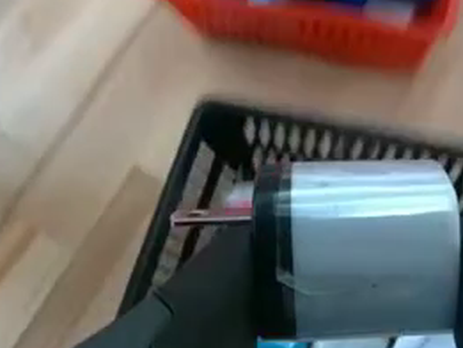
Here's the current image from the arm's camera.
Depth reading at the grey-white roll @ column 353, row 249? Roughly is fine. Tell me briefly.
It's roughly 9 cm from the lens.

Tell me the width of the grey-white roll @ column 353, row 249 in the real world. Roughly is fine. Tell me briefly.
Close to 3 cm.

